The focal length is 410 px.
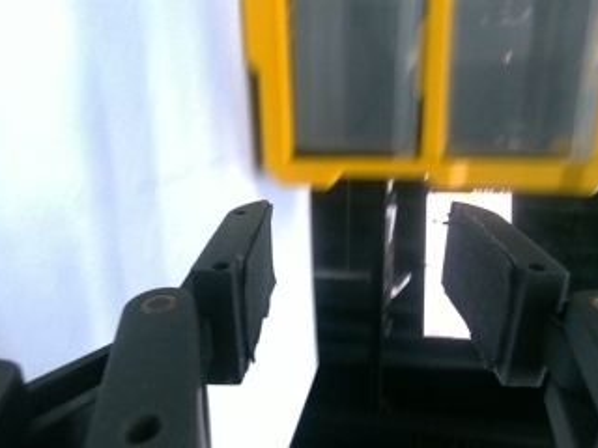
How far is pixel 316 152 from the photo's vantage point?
26.2 cm

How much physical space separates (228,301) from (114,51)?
110mm

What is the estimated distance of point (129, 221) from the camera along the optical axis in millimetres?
153

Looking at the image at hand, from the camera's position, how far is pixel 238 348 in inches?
3.06

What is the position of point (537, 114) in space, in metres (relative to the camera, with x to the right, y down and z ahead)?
(0.136, -0.063, 0.222)

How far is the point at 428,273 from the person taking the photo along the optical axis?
162.6cm

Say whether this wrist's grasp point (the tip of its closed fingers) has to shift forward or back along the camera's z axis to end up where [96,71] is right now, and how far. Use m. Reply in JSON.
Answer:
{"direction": "forward", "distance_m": 0.022}

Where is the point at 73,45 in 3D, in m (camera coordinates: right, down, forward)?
(-0.067, -0.053, 0.124)

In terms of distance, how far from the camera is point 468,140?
23.5 cm

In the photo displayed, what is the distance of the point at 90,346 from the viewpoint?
0.14 m

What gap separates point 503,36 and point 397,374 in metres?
1.42

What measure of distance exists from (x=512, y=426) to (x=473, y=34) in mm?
1425

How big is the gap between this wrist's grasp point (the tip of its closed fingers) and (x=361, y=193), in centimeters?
155.6

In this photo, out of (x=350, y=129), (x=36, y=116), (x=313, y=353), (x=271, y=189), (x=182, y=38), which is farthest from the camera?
(x=313, y=353)

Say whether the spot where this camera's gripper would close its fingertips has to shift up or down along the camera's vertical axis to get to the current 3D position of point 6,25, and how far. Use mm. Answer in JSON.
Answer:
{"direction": "up", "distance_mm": 56}

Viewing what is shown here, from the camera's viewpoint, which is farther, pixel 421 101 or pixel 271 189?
pixel 271 189

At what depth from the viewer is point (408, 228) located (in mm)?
1611

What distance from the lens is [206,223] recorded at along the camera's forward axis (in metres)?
0.21

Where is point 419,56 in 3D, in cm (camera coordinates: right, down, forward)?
(6.9, -9.5, 22.7)

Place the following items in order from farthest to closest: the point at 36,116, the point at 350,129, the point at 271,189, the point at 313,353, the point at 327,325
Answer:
the point at 327,325
the point at 313,353
the point at 271,189
the point at 350,129
the point at 36,116

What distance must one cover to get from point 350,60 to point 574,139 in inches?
5.40

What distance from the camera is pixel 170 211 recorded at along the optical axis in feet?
0.59

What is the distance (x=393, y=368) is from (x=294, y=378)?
1.18 m

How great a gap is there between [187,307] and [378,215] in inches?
48.30

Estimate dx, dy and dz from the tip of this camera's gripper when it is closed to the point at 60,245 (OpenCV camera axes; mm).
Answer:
(-86, 0, 12)

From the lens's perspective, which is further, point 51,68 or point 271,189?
point 271,189

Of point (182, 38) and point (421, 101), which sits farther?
point (421, 101)
